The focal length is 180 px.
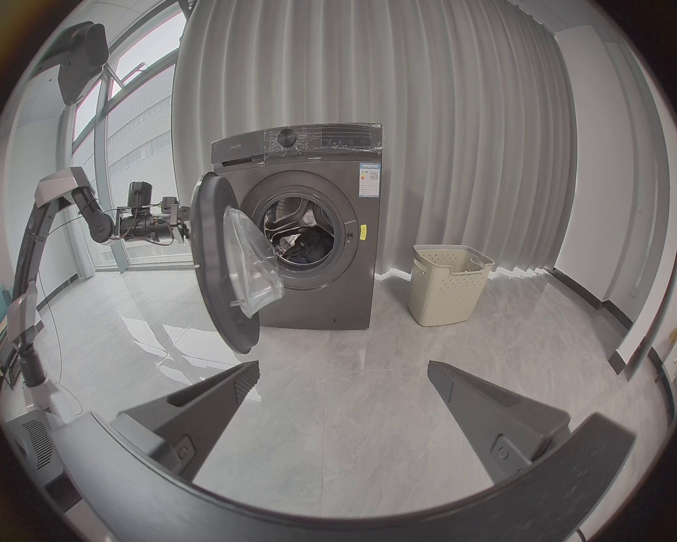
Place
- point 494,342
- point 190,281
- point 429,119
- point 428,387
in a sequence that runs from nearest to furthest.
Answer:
point 428,387 < point 494,342 < point 429,119 < point 190,281

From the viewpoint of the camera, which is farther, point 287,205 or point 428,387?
point 287,205

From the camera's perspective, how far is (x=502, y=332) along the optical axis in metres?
0.76

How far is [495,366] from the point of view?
59.1 cm

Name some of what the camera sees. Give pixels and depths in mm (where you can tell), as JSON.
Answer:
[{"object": "loose plastic film", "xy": [251, 265]}, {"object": "washing machine", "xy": [310, 211], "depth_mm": 854}]

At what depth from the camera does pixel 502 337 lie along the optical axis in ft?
2.37

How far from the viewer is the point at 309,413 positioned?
507 millimetres

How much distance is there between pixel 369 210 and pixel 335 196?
4.79 inches

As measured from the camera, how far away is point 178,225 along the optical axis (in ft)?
1.30

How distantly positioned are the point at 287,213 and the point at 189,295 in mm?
979

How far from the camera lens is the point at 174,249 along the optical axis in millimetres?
1481

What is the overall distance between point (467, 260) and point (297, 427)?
1.11 m

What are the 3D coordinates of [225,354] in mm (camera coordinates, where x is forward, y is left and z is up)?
(700, 515, -376)

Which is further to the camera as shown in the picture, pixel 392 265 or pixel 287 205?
pixel 392 265

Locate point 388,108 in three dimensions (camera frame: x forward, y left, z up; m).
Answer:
(0.817, -0.277, 0.924)

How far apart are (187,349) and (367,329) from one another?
90.1cm

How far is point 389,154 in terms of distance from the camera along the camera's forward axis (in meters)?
0.95

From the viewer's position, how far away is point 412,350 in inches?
28.85
